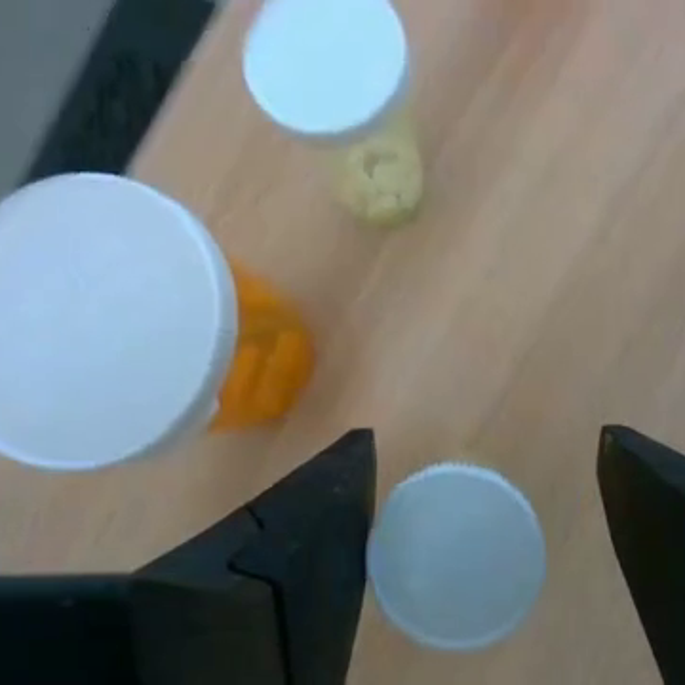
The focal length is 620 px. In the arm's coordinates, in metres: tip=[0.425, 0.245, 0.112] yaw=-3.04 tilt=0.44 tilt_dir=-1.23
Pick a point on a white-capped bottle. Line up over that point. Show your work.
White-capped bottle: pixel (455, 554)
Where the gripper would land: (487, 455)
Offset right in the image ≈ -0.005 m
Offset up in the image ≈ -0.015 m
Image right, in the arm's axes = (cos(yaw), sin(yaw)) = (cos(-3.04), sin(-3.04)) = (-0.995, -0.101)
Image up, in the arm's axes = (-sin(yaw), cos(yaw)) = (0.101, -0.995)
Move = offset right × image right + offset up × image up = -0.005 × (-0.995, -0.101) + (-0.015) × (0.101, -0.995) = (0.003, 0.015) m
Goal = tip + move = (0.425, 0.245) + (0.003, 0.015) = (0.428, 0.260) m
Length of the move = √(0.003² + 0.015²) = 0.015 m
Lined up before moving (within 0.02 m)? 0.015 < 0.02, so yes
